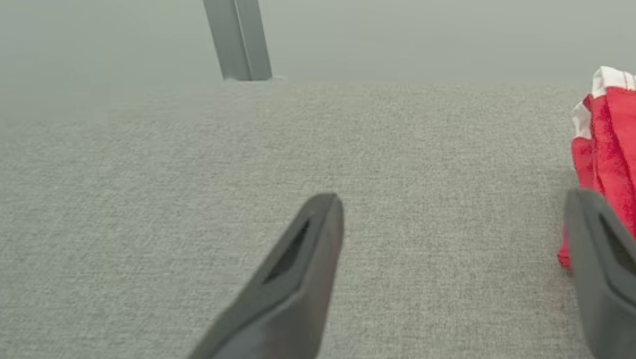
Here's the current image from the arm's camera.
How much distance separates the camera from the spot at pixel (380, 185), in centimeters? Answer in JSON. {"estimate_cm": 32}
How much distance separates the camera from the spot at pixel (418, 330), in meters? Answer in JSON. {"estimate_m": 0.24}
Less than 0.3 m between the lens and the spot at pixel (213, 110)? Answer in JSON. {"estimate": false}
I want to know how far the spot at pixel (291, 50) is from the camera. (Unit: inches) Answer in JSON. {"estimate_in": 31}
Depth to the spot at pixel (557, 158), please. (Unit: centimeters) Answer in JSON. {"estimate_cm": 32}
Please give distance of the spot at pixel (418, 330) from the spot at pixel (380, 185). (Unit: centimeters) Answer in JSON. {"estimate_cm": 10}
